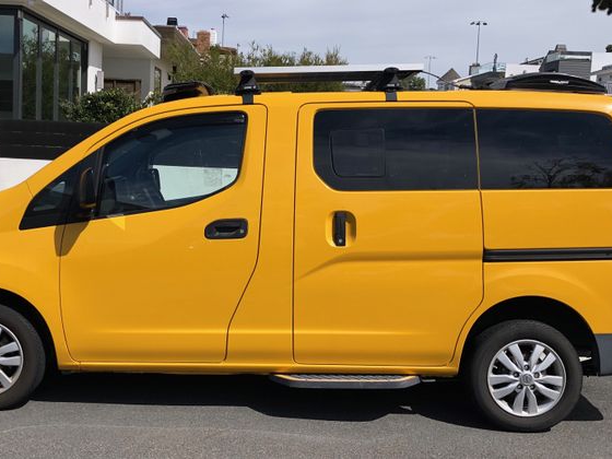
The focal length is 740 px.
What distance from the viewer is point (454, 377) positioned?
4880mm

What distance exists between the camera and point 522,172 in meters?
4.54

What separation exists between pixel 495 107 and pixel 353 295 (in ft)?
4.75

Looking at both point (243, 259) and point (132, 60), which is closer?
point (243, 259)

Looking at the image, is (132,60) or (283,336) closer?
(283,336)

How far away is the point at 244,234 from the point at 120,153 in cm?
96

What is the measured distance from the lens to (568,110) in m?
4.60

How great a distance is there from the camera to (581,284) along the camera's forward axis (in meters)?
4.48

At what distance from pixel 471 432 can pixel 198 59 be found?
2045cm

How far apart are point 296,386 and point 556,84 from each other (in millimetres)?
2504

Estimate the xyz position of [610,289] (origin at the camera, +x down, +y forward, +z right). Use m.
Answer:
(0.35, 4.50, 1.79)

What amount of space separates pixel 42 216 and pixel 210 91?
1643 mm

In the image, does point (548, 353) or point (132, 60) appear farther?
point (132, 60)

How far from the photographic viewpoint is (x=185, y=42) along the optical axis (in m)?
24.5

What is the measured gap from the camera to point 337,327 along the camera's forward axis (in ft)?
14.7

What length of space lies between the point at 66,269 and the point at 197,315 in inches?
33.2

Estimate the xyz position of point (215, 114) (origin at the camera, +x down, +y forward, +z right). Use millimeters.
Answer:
(-720, 4577, -563)

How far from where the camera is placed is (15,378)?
4483 mm

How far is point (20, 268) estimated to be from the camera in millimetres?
4370

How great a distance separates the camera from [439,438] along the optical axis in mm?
4441

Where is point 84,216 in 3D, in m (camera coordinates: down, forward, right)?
(-0.08, 4.41, -1.34)
